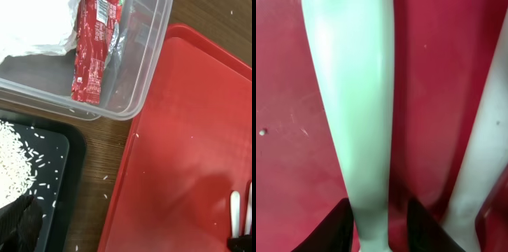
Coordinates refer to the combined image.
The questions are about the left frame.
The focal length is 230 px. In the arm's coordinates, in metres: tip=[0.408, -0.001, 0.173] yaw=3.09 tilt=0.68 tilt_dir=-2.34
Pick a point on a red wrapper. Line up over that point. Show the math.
Red wrapper: at (90, 49)
Going straight down, the gripper lands at: (73, 161)
Offset right in the picture: about 0.013 m
Offset up in the picture: about 0.123 m
Picture right, in the arm's axes = (cos(yaw), sin(yaw)) = (cos(3.09), sin(3.09)) = (-0.999, 0.052)
Picture up, in the arm's axes = (-sin(yaw), cos(yaw)) = (-0.052, -0.999)
Move = offset right * picture right + offset up * picture up = 0.013 * (-0.999, 0.052) + 0.123 * (-0.052, -0.999) = (-0.019, -0.122) m
New position = tip + move = (0.408, -0.001) + (-0.019, -0.122) = (0.389, -0.123) m
Length of the move = sqrt((-0.019)^2 + (-0.122)^2) = 0.123 m
Lined up before the move (within 0.02 m)? 0.123 >= 0.02, so no
